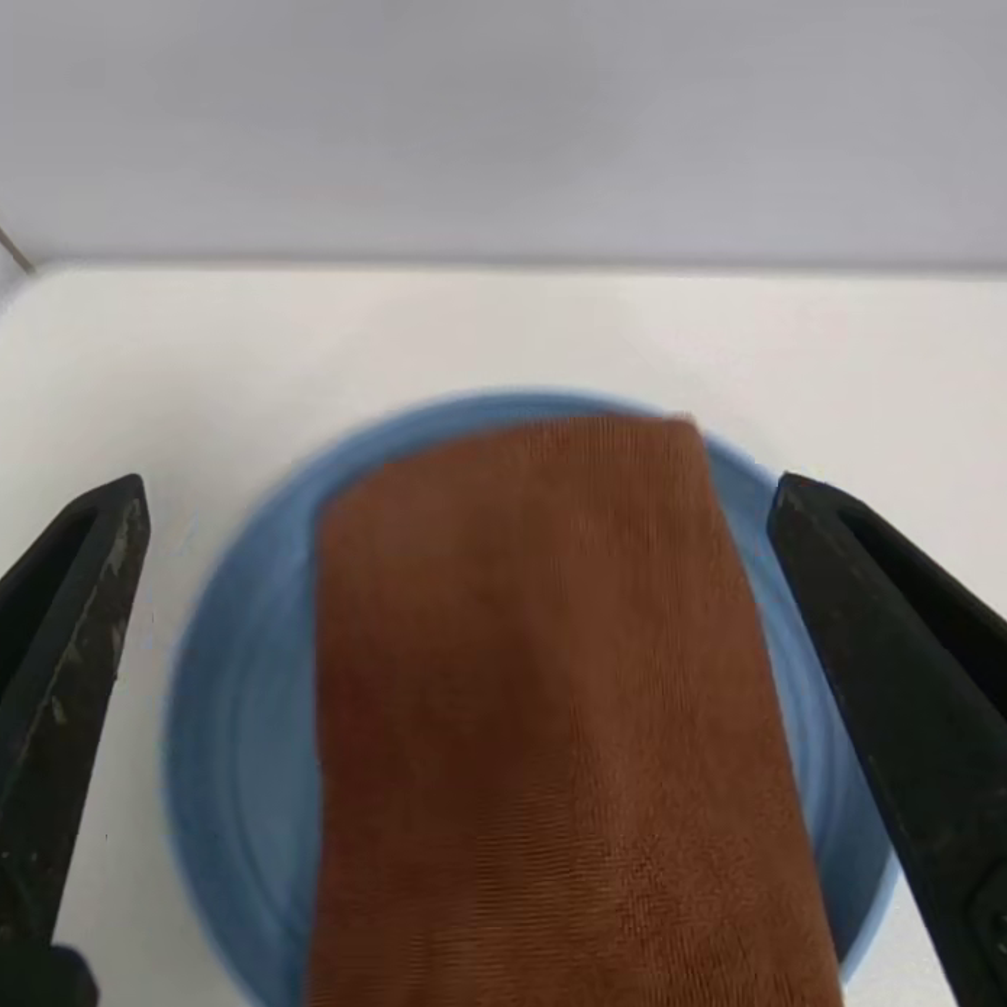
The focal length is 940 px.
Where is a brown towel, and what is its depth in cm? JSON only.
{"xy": [567, 871], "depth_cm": 21.0}
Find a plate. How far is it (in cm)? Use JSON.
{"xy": [239, 712], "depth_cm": 28.7}
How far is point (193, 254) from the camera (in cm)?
38.8
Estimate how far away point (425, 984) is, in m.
0.210
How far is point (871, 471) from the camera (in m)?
0.293
